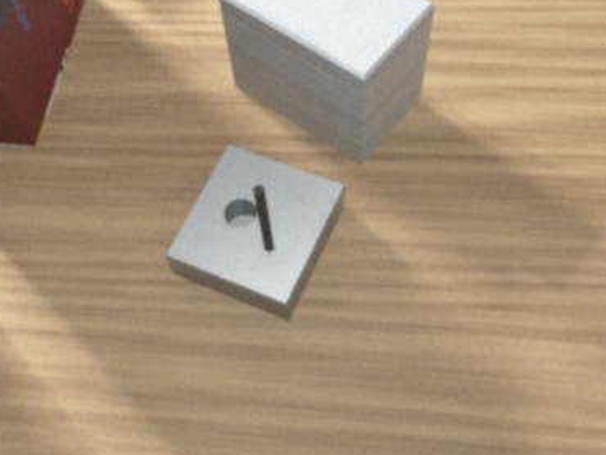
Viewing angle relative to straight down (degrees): 28°
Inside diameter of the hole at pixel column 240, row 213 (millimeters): 14 mm
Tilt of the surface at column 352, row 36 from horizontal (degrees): 0°
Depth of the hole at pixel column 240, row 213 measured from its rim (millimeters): 15 mm
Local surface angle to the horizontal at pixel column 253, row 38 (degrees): 90°
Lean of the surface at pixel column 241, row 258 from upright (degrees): 90°
